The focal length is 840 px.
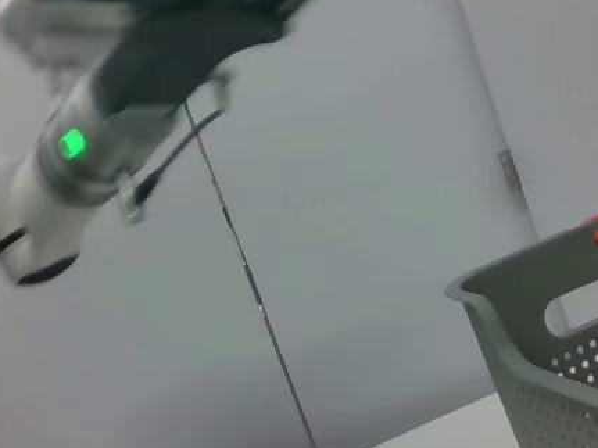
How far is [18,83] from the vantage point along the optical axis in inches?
33.00

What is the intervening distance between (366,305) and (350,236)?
7.6 centimetres

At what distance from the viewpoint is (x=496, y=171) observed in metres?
0.890

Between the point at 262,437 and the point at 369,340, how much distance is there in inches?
6.05

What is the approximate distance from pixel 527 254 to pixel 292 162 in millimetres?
365

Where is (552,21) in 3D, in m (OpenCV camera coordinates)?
(0.227, -0.182, 0.771)

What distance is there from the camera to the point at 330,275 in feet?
2.900

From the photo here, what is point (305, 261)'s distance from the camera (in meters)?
0.880

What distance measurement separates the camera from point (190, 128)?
0.857m

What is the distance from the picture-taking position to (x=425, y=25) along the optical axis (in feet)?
2.855

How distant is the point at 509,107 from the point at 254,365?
0.373 metres

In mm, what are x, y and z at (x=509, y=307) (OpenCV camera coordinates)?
(134, 53, 542)

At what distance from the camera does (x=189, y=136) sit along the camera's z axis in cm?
85.8

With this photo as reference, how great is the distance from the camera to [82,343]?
2.835 ft

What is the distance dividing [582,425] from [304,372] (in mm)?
507

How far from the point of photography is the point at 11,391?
86.2 cm

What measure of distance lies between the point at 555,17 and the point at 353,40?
0.200 meters

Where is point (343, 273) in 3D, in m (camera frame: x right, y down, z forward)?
(0.047, 0.053, 0.885)
